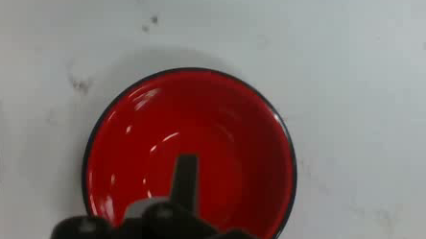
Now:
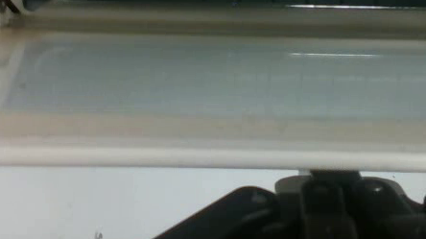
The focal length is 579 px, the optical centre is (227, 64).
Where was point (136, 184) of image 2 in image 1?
out of view
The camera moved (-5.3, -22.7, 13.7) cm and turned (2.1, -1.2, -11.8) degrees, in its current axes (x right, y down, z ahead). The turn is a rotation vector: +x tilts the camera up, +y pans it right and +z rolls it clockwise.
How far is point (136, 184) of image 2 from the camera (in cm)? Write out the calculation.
Same point in image 1: out of view, so can't triangulate
Depth ~ 40.1 cm
